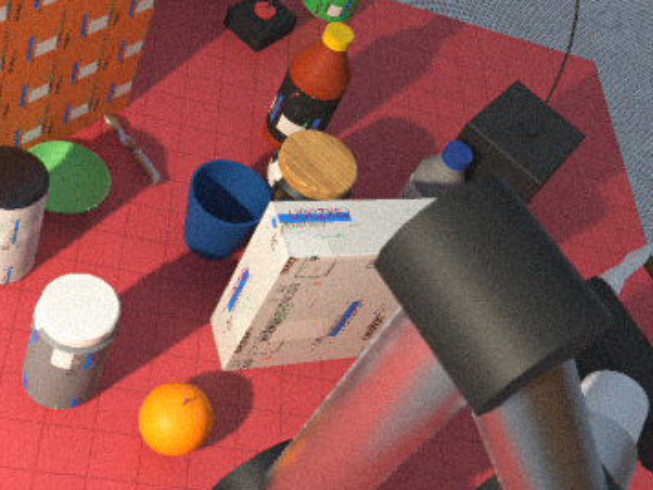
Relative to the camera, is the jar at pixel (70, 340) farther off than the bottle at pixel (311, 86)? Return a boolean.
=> false
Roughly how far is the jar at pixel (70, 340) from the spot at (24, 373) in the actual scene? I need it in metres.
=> Around 0.101 m, point to point.
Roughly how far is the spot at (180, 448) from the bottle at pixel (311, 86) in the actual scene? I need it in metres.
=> It's about 0.401 m.
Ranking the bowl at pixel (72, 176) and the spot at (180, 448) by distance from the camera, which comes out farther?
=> The bowl at pixel (72, 176).
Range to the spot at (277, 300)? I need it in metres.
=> The spot at (277, 300) sits about 0.740 m away.
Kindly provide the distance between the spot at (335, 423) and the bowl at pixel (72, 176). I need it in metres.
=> I'd say 0.485 m.
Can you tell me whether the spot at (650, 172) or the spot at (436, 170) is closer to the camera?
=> The spot at (436, 170), it seems.
